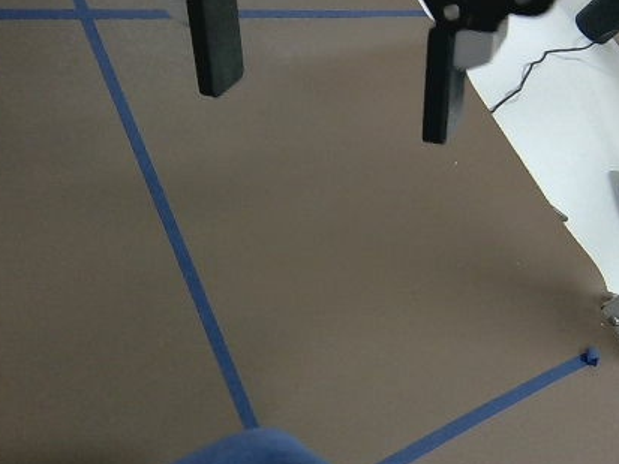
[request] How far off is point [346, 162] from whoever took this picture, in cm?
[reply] 60.1
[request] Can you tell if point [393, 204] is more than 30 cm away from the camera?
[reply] yes
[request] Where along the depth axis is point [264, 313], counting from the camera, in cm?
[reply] 48.8
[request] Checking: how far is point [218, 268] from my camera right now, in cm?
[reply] 48.8
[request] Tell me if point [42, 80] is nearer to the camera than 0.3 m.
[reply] no
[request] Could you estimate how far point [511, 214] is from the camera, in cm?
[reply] 67.1
